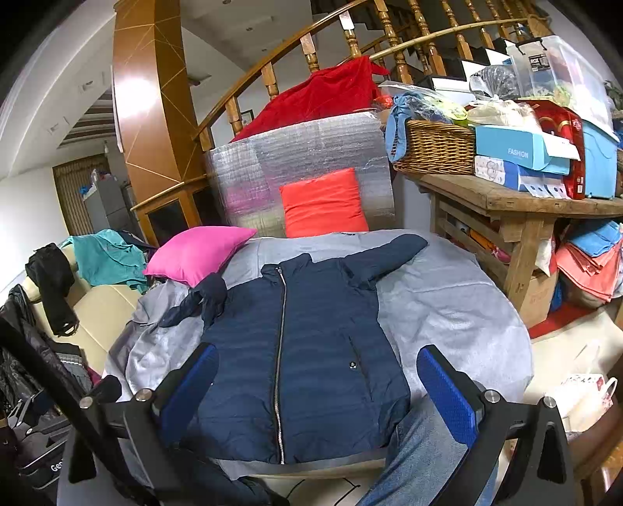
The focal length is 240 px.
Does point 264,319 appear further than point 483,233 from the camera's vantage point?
No

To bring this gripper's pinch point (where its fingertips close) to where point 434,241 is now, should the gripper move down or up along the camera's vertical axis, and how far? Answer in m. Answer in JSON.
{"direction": "up", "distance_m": 0.160}

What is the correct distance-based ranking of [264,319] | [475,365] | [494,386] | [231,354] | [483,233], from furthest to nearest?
[483,233], [264,319], [231,354], [475,365], [494,386]

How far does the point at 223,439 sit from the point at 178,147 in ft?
4.322

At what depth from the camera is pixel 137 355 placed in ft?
1.892

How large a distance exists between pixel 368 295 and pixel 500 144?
641mm

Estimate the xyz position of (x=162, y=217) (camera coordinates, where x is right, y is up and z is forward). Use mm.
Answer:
(-870, 316, 1133)

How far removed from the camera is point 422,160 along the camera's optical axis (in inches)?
30.55

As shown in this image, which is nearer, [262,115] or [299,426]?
[299,426]

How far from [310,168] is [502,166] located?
94.1 centimetres

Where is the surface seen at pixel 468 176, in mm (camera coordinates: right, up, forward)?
(556, 353, 694)

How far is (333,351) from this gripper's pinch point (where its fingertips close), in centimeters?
35.9

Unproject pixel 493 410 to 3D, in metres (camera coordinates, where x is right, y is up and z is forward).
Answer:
(0.061, -0.047, 0.055)

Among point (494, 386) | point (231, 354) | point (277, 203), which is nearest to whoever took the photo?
point (494, 386)

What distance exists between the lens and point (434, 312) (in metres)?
0.505

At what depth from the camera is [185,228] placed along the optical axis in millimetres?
1173

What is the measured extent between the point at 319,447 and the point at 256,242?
0.883 m

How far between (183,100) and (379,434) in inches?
67.62

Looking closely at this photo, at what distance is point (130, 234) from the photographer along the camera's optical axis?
1.011 metres

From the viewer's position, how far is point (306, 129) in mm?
1080

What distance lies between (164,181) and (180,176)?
0.115 metres

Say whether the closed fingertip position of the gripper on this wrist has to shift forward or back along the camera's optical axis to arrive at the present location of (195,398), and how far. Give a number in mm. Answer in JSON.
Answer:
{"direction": "back", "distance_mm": 47}

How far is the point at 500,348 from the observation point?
373mm

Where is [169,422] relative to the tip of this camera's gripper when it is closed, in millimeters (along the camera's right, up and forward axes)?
(-53, -16, -69)

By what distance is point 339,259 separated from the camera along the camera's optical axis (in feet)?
2.556

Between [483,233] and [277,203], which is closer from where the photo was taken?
[483,233]

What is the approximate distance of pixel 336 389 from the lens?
389mm
